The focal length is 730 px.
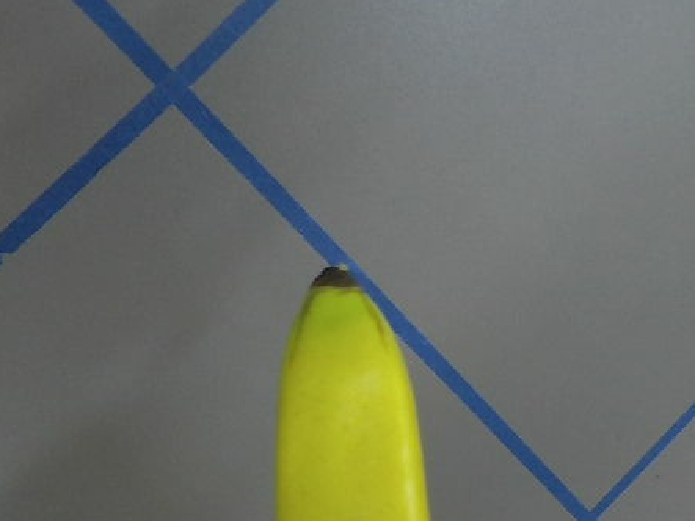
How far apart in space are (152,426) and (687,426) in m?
0.36

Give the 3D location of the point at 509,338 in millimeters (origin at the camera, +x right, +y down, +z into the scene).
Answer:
(95, 45, 429)

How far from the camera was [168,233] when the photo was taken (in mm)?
338

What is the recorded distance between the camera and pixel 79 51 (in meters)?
0.30

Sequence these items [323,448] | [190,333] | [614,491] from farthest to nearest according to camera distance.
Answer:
1. [614,491]
2. [190,333]
3. [323,448]

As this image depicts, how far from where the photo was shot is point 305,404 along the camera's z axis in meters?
0.17

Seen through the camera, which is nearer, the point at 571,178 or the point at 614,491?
the point at 571,178

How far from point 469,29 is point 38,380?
0.874 feet

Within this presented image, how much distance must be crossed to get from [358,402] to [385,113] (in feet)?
0.72

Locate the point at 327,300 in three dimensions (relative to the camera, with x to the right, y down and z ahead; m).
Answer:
(-0.005, 0.010, 0.176)

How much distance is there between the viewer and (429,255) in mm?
391

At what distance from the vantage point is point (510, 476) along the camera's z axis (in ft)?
1.52

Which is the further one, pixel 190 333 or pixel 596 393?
pixel 596 393

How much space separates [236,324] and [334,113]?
0.377ft

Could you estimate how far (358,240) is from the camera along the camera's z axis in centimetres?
37.4

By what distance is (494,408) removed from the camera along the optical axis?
0.44 metres

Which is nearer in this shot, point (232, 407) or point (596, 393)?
point (232, 407)

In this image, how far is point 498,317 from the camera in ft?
1.38

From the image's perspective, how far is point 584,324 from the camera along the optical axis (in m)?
0.45

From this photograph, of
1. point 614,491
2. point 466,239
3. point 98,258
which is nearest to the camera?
point 98,258

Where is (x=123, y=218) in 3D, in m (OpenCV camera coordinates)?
(-0.101, -0.019, 0.328)

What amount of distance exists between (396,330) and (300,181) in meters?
0.10

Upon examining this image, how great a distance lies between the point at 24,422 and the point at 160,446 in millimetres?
66
